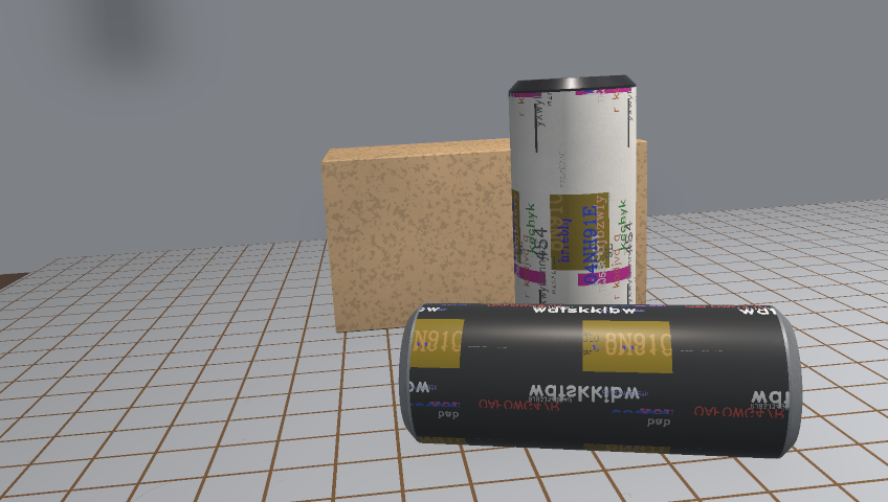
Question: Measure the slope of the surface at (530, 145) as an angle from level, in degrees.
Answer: 90°

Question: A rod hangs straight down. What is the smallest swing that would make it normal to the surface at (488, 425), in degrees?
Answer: 70°

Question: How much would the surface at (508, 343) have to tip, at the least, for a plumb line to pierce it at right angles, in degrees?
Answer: 44°

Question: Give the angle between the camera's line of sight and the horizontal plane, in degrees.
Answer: 13°

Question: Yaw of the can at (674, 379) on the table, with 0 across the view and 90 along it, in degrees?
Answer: 11°

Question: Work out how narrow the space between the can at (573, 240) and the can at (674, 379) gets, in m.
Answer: 0.01 metres

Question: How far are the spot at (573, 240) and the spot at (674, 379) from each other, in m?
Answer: 0.08 metres

